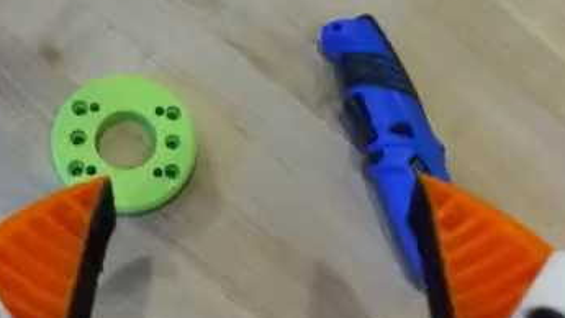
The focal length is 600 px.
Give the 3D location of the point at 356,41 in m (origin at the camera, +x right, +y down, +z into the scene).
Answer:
(0.051, -0.082, 0.419)

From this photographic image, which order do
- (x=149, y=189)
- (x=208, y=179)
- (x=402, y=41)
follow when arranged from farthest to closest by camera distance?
1. (x=402, y=41)
2. (x=208, y=179)
3. (x=149, y=189)

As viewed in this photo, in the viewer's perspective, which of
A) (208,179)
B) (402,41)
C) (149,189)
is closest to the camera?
(149,189)

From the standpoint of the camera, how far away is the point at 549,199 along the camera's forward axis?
0.475 meters

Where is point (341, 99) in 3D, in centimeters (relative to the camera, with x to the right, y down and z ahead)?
(4.3, -4.4, 44.4)

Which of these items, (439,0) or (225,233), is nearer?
(225,233)

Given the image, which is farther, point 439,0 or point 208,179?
point 439,0

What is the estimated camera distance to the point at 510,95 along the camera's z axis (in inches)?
19.24

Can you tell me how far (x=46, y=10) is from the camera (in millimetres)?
397

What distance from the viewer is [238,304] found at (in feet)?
1.271

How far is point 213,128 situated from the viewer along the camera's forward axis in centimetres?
41.1

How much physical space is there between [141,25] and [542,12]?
337 millimetres

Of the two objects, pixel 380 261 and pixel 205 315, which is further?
pixel 380 261

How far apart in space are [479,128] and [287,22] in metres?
0.170

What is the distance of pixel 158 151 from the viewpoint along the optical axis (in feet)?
1.234

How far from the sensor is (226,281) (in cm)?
38.9

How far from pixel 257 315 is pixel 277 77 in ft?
0.547

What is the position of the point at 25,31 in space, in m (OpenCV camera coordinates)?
(-0.170, -0.084, 0.389)

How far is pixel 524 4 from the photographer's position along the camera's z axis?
0.516 m

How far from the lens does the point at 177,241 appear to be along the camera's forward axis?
1.265ft

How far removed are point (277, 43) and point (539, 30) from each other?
0.232 m

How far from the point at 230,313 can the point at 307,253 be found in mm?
66

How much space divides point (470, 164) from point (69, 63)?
30.0 cm
